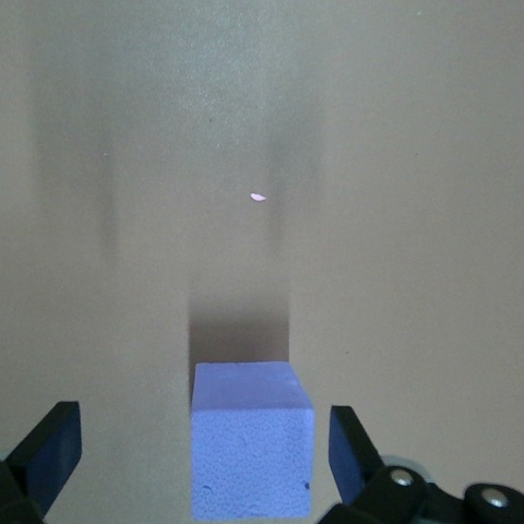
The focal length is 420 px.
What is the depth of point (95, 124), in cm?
23.9
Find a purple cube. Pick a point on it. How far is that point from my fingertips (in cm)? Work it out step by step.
Where the fingertips would meet: at (206, 426), depth ≈ 16.4 cm
Purple cube: at (248, 438), depth ≈ 20.3 cm
Forward = object depth - fingertip depth = 20.3 - 16.4 = 3.9 cm
Right of the fingertips ≈ 1.8 cm
Down from the fingertips ≈ 2.0 cm
Straight-line distance = √(forward² + right² + down²) = √(3.9² + 1.8² + 2.0²) = 4.7 cm
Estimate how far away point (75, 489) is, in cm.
26.7
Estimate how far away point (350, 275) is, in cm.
25.9
